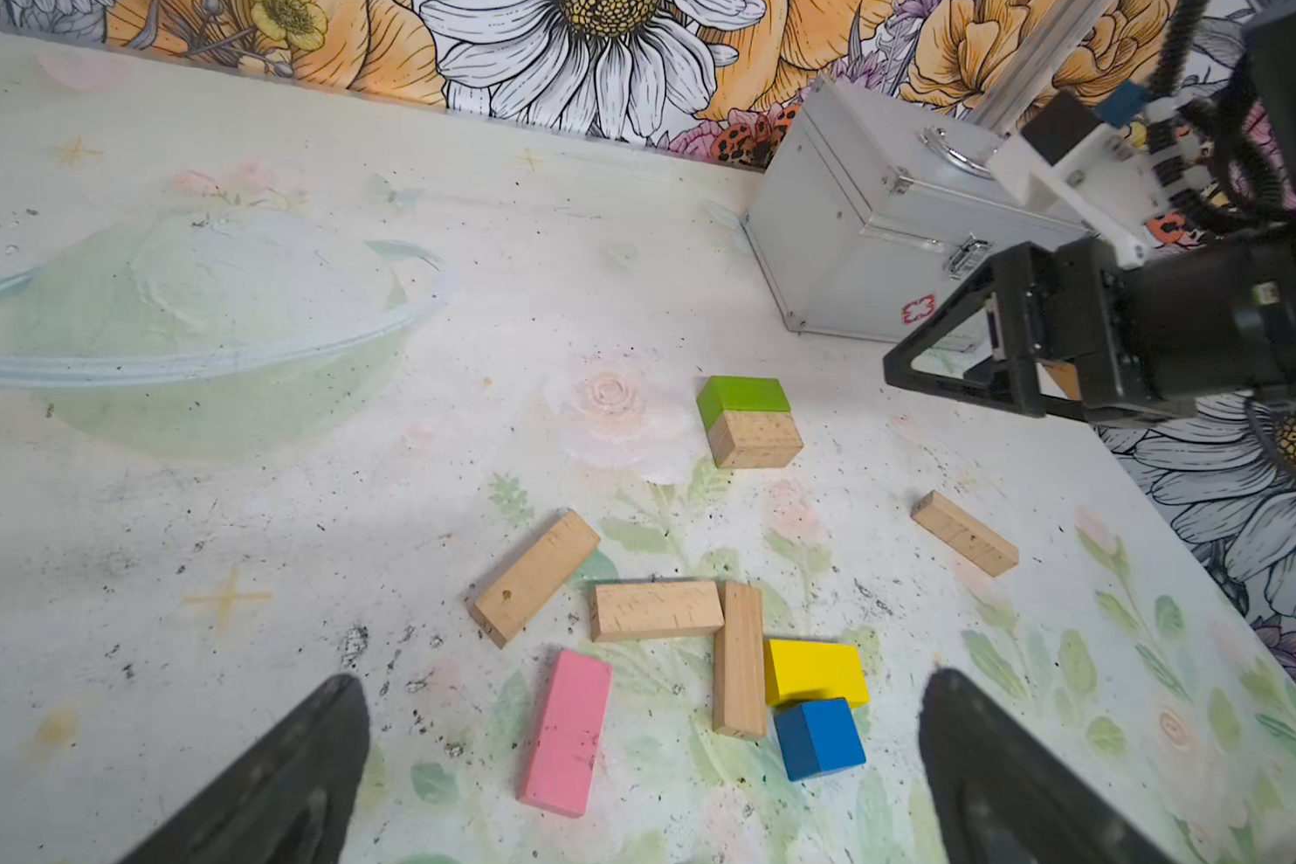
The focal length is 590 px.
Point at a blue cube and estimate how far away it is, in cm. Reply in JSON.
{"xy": [817, 733], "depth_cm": 30.1}
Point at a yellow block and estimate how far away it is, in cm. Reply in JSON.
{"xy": [811, 671], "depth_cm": 33.6}
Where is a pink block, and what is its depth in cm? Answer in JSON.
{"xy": [573, 715], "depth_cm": 27.9}
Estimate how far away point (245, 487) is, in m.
0.303
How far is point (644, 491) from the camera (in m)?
0.388
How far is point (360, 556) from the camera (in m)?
0.302
